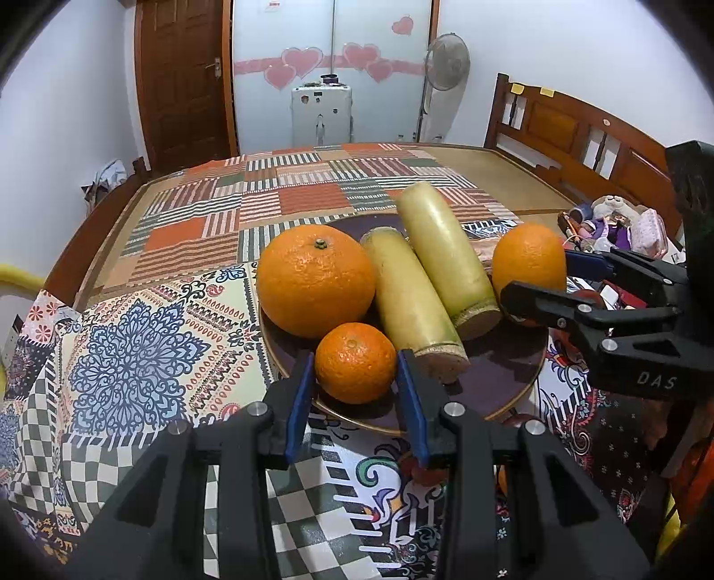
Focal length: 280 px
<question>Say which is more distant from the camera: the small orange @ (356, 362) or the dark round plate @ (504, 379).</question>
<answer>the dark round plate</answer>
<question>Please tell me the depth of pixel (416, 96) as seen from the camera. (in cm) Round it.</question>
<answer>~176 centimeters</answer>
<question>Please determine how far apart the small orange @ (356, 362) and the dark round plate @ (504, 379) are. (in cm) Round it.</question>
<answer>~9 centimeters</answer>
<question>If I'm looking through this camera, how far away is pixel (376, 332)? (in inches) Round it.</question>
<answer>~5 inches</answer>
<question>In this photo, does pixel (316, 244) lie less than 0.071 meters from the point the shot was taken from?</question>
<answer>no</answer>
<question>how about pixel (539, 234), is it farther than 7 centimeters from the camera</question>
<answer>yes</answer>
